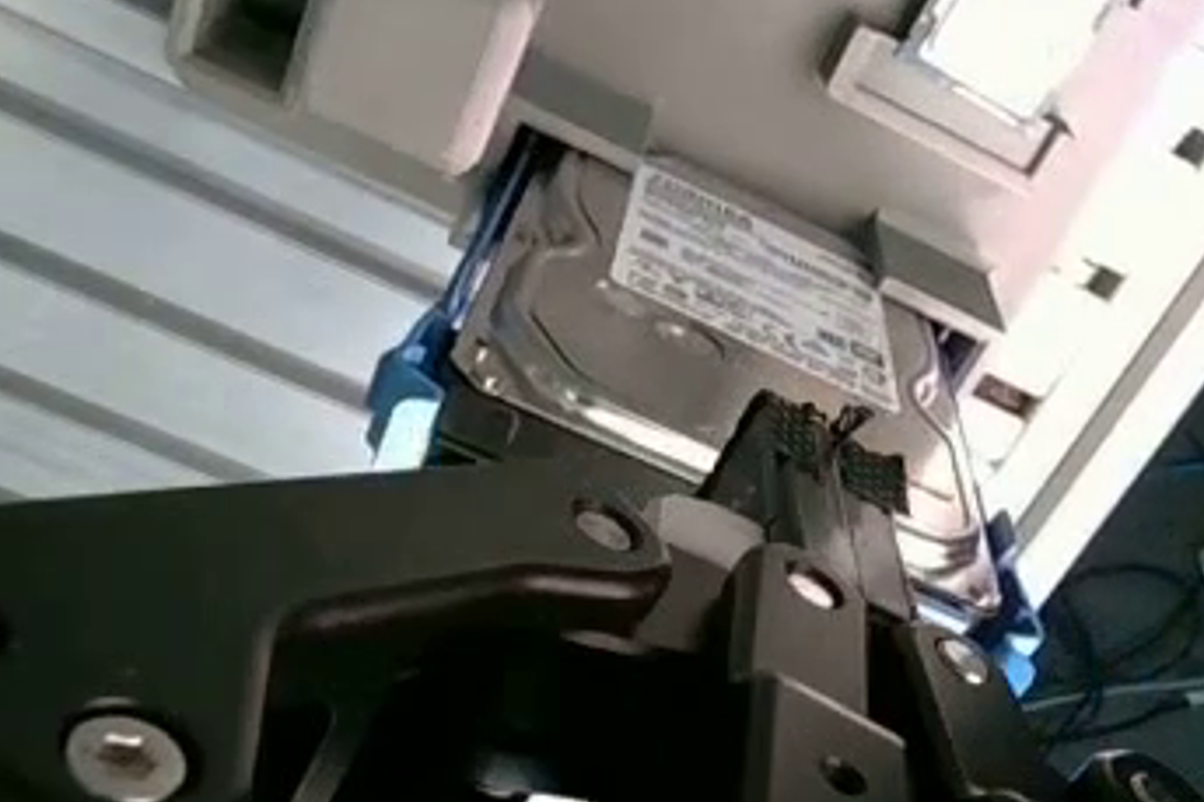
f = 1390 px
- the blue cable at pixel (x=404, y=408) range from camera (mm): 204
